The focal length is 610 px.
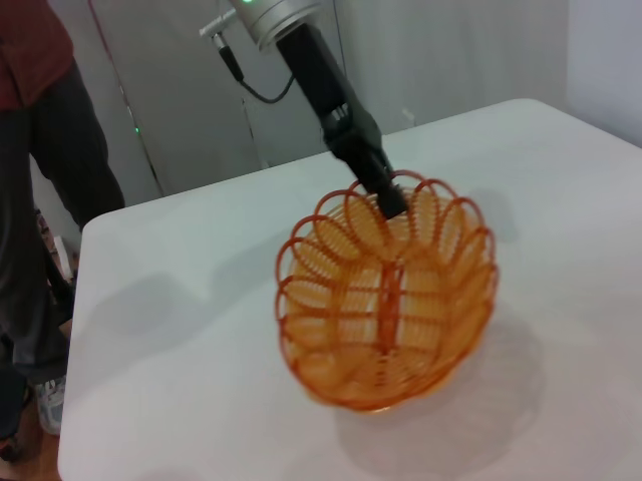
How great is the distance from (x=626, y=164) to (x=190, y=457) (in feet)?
1.467

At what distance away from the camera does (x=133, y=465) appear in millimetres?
351

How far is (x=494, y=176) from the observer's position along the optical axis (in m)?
0.568

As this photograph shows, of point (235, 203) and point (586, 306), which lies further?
point (235, 203)

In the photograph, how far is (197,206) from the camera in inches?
23.60

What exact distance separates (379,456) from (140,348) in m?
0.197

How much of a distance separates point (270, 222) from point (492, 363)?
0.254 m

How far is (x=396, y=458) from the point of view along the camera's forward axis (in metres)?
0.329

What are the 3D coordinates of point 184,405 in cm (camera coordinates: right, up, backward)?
(-9.0, -10.3, -38.4)

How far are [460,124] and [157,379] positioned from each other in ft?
1.422

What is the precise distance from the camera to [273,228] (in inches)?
21.52

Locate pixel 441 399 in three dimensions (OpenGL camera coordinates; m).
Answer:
(0.067, -0.092, -0.357)

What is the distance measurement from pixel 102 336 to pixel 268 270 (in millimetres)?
134

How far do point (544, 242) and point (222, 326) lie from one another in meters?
0.253

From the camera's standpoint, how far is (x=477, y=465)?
318mm

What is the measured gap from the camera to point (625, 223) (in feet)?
1.563

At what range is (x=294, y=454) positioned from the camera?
1.119ft

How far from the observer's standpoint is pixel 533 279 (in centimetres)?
43.6

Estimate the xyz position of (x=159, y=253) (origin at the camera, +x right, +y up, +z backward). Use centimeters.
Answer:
(-14.8, -0.9, -53.9)

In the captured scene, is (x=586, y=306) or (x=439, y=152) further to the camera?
(x=439, y=152)

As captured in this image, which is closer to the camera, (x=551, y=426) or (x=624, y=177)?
(x=551, y=426)
